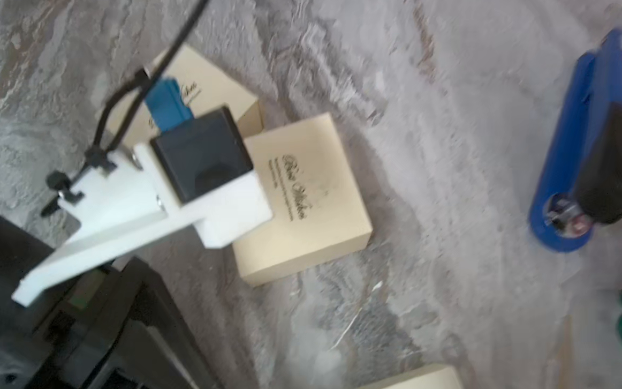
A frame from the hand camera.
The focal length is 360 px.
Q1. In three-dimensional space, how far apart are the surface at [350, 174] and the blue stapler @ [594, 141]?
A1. Approx. 14.3 centimetres

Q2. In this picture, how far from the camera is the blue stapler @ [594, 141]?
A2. Approx. 20.6 centimetres

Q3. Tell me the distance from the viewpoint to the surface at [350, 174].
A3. Approx. 21.9 centimetres

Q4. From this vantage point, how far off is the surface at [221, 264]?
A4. Approx. 23.9 centimetres

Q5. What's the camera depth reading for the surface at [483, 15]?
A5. Approx. 31.2 centimetres

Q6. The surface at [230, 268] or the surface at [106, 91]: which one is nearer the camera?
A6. The surface at [230, 268]

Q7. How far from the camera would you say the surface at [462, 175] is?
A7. Approx. 25.6 centimetres

